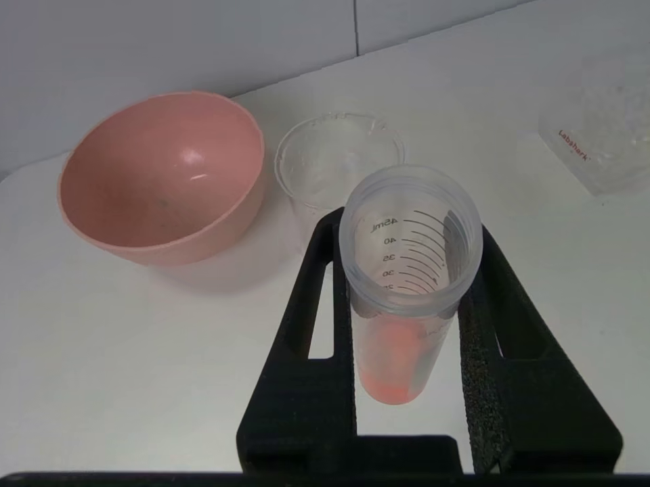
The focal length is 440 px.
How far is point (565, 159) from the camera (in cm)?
39.1
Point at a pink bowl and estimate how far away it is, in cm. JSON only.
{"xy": [162, 183], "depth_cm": 38.1}
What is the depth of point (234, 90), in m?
0.454
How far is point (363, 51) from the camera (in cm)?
48.3
